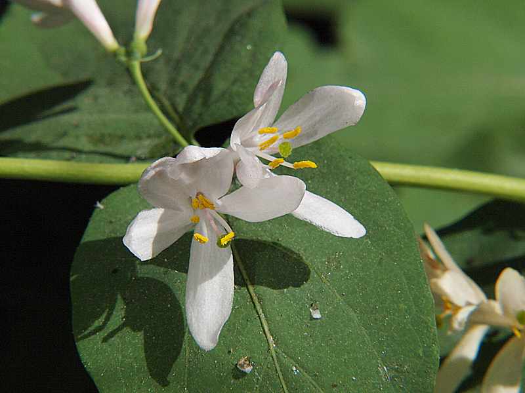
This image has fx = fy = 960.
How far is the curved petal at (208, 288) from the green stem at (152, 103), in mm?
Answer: 28
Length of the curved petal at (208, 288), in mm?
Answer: 13
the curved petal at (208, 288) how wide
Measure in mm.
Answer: 5
